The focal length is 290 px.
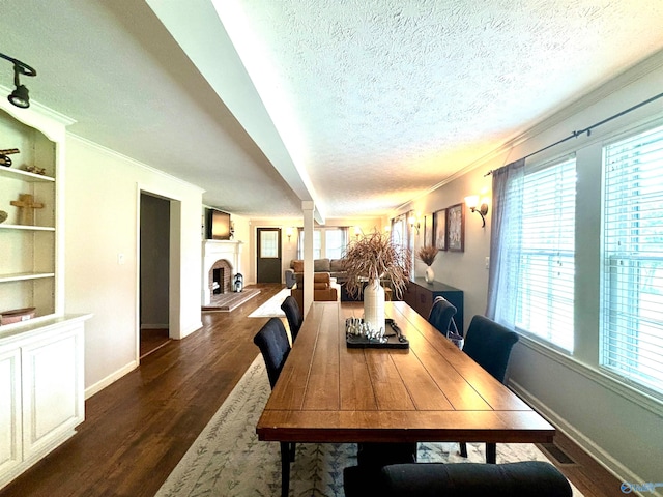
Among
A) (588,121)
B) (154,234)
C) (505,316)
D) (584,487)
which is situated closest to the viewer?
(584,487)

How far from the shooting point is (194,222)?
5.00 metres

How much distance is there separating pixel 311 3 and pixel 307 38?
0.70ft

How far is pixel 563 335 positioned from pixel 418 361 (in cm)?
152

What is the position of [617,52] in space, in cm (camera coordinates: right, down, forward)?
(154, -105, 158)

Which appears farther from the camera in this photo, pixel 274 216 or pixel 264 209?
pixel 274 216

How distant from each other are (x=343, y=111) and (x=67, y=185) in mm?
2516

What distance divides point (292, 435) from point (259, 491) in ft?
3.46

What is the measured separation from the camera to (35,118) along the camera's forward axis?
2027mm

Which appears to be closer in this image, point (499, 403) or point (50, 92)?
point (499, 403)

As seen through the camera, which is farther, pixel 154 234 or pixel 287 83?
pixel 154 234

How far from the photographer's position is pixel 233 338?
181 inches

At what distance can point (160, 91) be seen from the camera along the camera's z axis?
1.84m

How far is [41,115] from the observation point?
2.07 meters

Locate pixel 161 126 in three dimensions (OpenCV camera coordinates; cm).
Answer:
(-138, -99, 238)

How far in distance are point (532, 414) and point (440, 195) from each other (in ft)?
14.2

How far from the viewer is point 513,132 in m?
2.71

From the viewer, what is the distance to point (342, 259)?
2.21m

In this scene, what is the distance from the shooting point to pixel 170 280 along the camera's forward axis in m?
4.52

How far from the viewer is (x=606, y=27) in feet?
4.55

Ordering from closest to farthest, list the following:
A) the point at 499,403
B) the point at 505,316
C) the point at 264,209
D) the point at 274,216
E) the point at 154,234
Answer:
the point at 499,403
the point at 505,316
the point at 154,234
the point at 264,209
the point at 274,216

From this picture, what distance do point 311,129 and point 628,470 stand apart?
10.4ft

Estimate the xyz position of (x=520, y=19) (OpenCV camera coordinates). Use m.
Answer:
(0.85, -1.03, 1.32)
